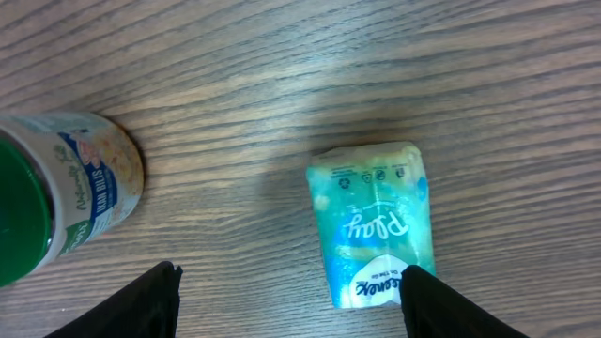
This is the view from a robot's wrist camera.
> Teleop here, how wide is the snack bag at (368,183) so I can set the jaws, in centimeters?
4.8 cm
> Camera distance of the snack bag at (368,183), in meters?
0.130 m
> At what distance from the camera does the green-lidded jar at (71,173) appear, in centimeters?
12.3 cm
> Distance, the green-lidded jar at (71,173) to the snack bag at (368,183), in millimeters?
122 mm
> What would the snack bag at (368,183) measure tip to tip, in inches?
3.0 in
